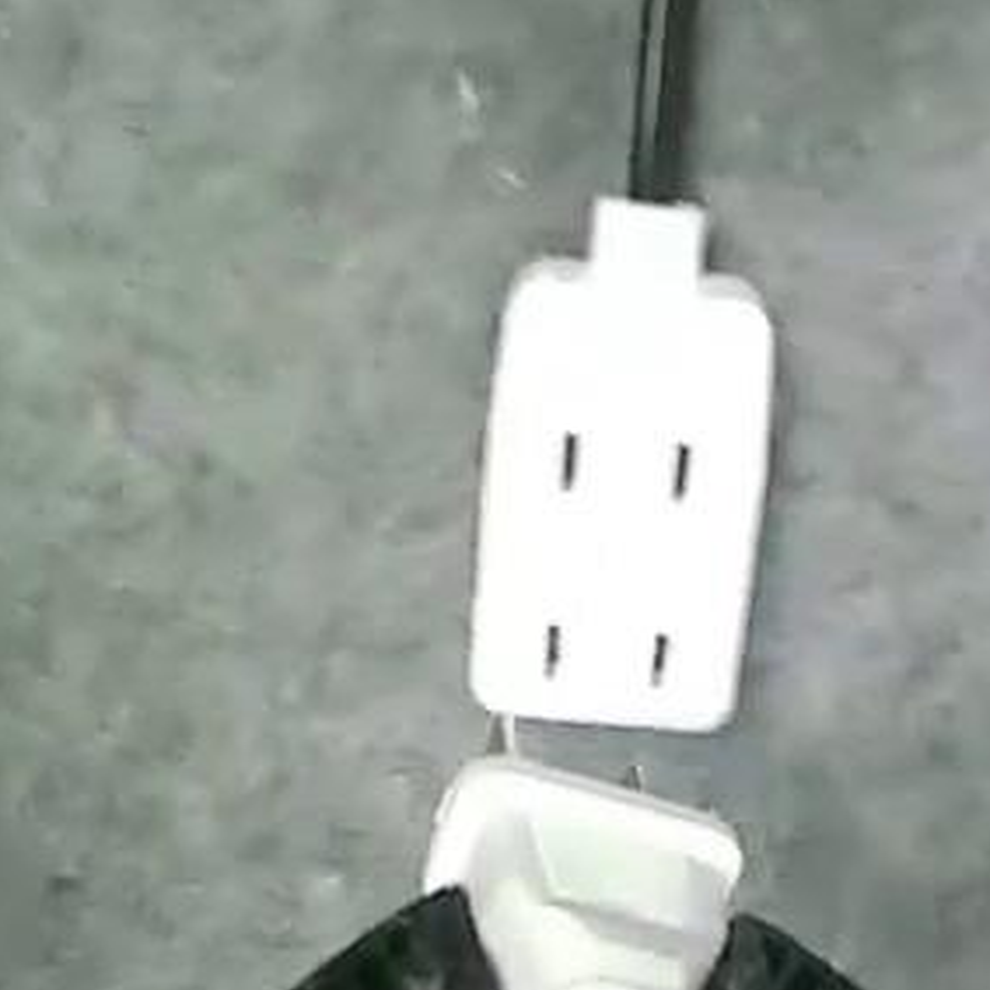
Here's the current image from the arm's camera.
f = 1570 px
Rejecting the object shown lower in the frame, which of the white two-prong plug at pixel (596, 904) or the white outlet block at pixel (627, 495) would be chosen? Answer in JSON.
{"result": "the white outlet block"}

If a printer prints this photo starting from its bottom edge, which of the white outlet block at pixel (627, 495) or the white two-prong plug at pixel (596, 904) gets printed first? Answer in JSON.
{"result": "the white two-prong plug"}

